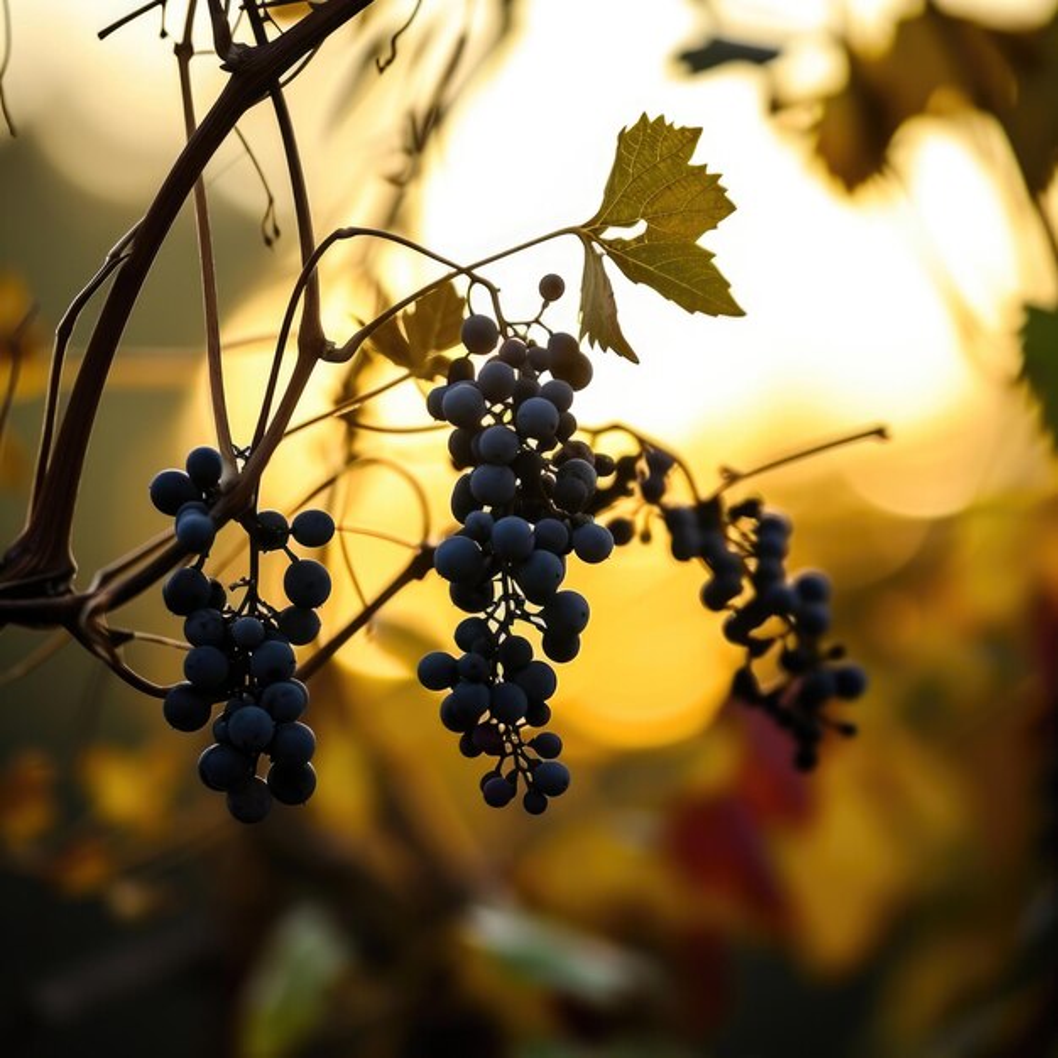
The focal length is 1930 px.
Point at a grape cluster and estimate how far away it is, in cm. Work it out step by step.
Location: (514, 546)
Edge pixels: (499, 805), (545, 278)
Apparent size = sqrt((545 - 499)**2 + (805 - 278)**2) = 529 px
Real size ~ 14.0 cm
Distance from the camera = focal length * real size / apparent size = 1930 * 14.0 / 529 = 51.1 cm
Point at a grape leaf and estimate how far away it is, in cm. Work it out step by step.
Location: (665, 234)
Edge pixels: (634, 360), (673, 125)
Apparent size = sqrt((673 - 634)**2 + (360 - 125)**2) = 238 px
Real size ~ 6.5 cm
Distance from the camera = focal length * real size / apparent size = 1930 * 6.5 / 238 = 52.7 cm
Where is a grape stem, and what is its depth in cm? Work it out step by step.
Location: (798, 455)
Edge pixels: (710, 497), (888, 428)
Apparent size = sqrt((888 - 710)**2 + (497 - 428)**2) = 191 px
Real size ~ 6.4 cm
Distance from the camera = focal length * real size / apparent size = 1930 * 6.4 / 191 = 64.7 cm
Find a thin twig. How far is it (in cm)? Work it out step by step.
Location: (63, 347)
Edge pixels: (29, 502), (134, 225)
Apparent size = sqrt((134 - 29)**2 + (502 - 225)**2) = 296 px
Real size ~ 8.5 cm
Distance from the camera = focal length * real size / apparent size = 1930 * 8.5 / 296 = 55.4 cm
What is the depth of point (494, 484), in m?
0.497
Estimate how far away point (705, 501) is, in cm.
65.1
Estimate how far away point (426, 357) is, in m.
0.575
